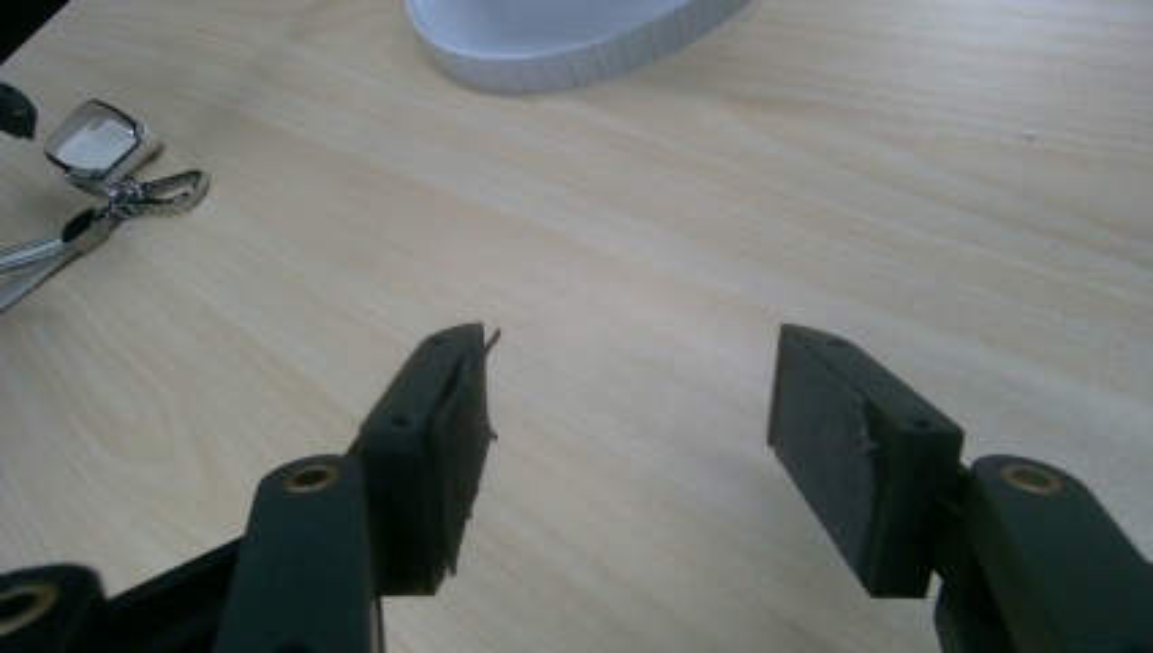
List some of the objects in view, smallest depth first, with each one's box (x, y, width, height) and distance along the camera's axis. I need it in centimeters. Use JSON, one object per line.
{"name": "black plastic object", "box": [0, 324, 495, 329], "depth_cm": 7.0}
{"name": "black plastic object", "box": [770, 326, 193, 273], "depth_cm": 9.0}
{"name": "silver metal keychain", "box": [0, 101, 209, 212], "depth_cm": 29.1}

